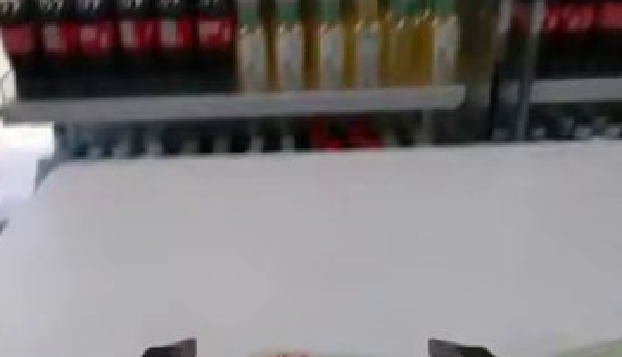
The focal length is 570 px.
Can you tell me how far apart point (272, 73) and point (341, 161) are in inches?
20.15

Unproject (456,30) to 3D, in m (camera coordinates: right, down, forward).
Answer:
(0.267, -0.271, 1.070)

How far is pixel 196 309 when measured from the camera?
403mm

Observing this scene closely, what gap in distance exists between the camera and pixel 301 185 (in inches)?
22.61

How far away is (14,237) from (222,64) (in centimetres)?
64.3

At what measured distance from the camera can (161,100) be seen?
1030 mm

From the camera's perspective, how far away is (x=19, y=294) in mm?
416

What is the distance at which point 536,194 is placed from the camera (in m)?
0.553

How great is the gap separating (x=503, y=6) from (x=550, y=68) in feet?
0.713

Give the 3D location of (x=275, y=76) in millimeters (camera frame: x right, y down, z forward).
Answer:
(-68, -190, 1079)

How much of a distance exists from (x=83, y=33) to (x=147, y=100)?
6.38 inches

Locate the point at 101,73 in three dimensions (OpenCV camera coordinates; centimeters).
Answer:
(-39.5, -19.7, 105.7)

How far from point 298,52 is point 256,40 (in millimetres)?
80

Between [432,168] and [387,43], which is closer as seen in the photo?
[432,168]

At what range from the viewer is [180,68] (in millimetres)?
1057

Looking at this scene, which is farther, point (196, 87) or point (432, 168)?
point (196, 87)

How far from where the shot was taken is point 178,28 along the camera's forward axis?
1028 millimetres

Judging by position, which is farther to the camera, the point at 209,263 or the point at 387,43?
the point at 387,43

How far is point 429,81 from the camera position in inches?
43.64

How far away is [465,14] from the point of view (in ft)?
3.471

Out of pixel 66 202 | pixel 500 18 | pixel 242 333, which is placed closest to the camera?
pixel 242 333

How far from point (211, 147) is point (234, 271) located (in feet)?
2.797

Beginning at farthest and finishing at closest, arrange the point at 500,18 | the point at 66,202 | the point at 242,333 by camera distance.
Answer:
1. the point at 500,18
2. the point at 66,202
3. the point at 242,333
